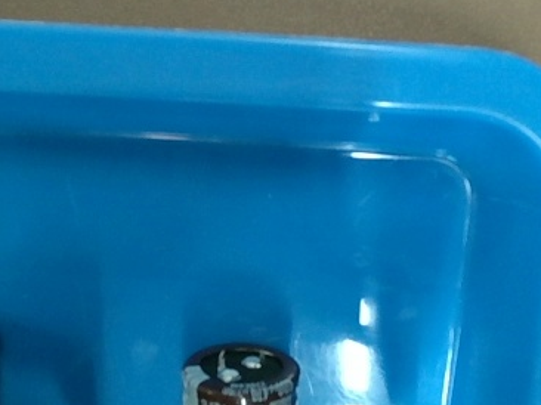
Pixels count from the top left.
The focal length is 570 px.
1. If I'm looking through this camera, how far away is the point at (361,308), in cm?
15.9 centimetres
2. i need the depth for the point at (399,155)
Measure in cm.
15.2 centimetres
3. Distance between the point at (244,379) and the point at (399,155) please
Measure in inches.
2.8 inches
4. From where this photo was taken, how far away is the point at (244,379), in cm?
13.9 centimetres
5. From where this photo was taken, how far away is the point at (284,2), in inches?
5.9 inches
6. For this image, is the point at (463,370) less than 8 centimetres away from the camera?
No
